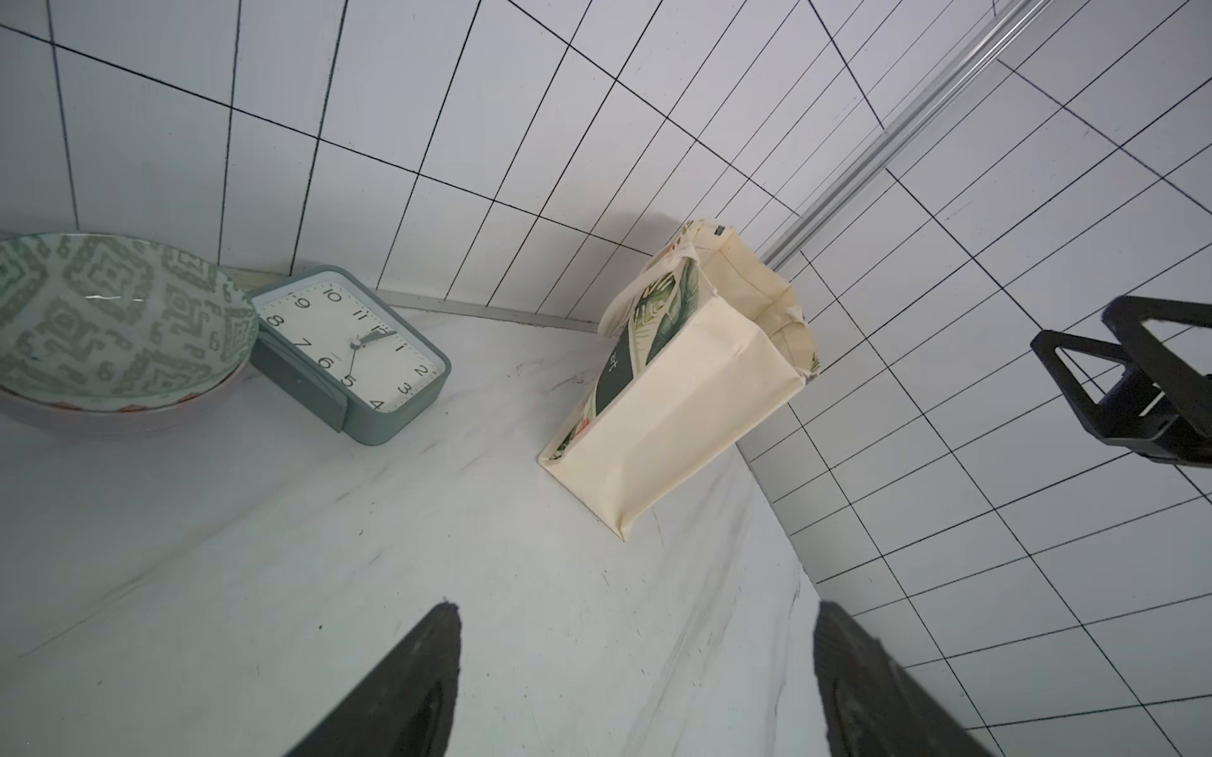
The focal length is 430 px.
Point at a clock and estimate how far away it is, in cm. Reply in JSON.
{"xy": [338, 351], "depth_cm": 36.3}
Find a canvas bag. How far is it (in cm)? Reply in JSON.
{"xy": [713, 356], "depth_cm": 38.2}
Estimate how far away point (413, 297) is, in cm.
49.9
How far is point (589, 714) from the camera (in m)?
0.357
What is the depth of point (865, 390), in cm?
67.8
